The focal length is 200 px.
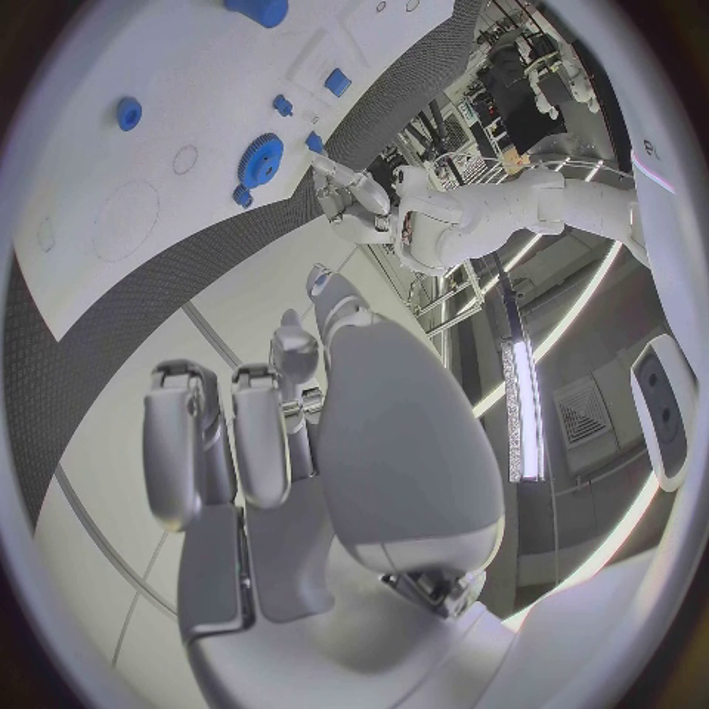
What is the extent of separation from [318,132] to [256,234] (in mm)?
208

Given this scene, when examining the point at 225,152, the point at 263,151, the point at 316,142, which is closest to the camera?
the point at 225,152

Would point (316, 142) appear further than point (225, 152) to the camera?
Yes

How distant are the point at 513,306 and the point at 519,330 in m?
0.079

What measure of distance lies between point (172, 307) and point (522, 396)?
0.899 metres

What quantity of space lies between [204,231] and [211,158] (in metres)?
0.105

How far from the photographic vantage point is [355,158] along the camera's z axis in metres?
0.443

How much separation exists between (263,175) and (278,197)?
0.140m

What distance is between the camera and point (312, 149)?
23.3cm

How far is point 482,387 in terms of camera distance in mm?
2341

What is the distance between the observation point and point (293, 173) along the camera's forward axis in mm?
282

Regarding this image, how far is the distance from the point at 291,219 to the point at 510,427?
79.7cm

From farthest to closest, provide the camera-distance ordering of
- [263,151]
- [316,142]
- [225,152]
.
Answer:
[316,142]
[263,151]
[225,152]

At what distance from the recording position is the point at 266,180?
20.3cm

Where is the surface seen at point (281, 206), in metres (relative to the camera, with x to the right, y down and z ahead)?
(-0.139, -0.248, 0.357)

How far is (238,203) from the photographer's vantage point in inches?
8.02

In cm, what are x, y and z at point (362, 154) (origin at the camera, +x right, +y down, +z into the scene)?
(3.9, -45.1, 45.1)

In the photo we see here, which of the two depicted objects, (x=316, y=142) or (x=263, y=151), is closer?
(x=263, y=151)

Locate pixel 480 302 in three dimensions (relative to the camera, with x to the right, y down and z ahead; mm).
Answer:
(1014, -328, 1315)

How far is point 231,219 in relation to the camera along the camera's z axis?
9.65 inches

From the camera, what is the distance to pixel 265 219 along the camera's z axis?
1.126 ft

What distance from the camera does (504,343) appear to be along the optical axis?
565mm
